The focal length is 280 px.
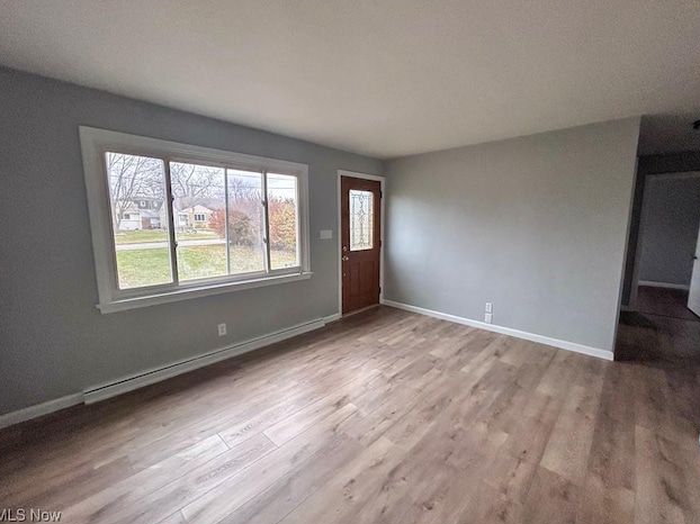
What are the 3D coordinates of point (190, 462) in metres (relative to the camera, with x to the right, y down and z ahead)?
(-0.97, 1.23, 1.75)

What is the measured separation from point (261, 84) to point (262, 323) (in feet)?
8.08

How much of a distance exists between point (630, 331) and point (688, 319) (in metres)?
1.28

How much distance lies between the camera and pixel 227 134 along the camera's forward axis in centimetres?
296

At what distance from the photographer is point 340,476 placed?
5.40ft

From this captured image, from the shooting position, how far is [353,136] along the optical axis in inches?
135

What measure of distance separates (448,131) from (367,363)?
107 inches

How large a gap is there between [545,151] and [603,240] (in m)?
1.15

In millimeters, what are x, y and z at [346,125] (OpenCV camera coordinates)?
(-42, -1459, 3018)

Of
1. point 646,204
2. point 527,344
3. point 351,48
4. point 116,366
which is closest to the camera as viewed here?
point 351,48

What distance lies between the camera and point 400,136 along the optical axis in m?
3.42

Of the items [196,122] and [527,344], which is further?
[527,344]

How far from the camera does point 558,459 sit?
1.76 m

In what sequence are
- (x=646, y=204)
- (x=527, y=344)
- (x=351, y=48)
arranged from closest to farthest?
(x=351, y=48) → (x=527, y=344) → (x=646, y=204)

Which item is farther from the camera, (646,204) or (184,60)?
(646,204)

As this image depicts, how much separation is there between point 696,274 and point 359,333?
5.31m

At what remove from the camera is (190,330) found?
9.34 ft

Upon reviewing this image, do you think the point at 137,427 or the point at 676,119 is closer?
the point at 137,427

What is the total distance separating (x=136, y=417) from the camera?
216cm

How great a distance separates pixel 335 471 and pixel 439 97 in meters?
2.78

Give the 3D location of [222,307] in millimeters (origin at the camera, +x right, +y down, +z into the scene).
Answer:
(-1370, 485, 3057)

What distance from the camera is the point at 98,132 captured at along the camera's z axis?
2.23 metres

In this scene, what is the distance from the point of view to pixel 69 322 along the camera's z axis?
7.28 ft
